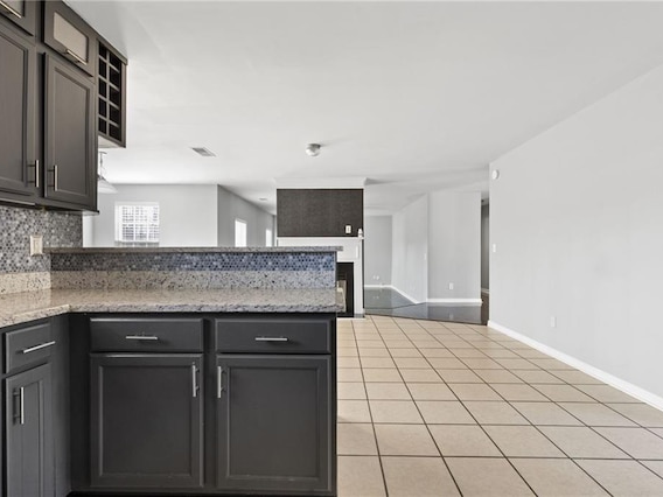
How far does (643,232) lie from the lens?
3120 millimetres

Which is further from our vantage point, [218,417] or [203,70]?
[203,70]

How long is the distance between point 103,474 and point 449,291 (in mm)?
7898

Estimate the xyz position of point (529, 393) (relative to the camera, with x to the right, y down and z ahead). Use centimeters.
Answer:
(156, 114, 329)

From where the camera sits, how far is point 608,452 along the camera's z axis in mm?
2366

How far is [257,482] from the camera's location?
5.74 ft

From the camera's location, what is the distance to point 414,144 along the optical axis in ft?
16.1

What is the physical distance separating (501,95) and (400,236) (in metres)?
8.51

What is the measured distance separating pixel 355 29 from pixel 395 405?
2.50 metres

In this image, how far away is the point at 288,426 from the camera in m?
1.74

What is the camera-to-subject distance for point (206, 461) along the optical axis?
5.73ft

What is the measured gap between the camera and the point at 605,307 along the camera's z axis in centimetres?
357

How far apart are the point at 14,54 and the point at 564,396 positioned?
13.0 feet

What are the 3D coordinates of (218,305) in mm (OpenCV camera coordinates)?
(-470, 236, 1714)

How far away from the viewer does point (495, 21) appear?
232 centimetres

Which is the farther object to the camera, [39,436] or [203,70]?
[203,70]

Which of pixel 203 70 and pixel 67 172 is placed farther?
pixel 203 70

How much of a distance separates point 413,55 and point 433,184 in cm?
533

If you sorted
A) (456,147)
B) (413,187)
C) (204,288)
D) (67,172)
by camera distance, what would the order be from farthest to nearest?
(413,187) → (456,147) → (204,288) → (67,172)

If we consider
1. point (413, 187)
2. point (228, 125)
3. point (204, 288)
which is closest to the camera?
point (204, 288)

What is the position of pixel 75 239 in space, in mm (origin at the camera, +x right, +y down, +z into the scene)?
(-1587, -54, 2533)

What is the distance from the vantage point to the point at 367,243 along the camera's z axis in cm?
1337

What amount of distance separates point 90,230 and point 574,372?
8204mm
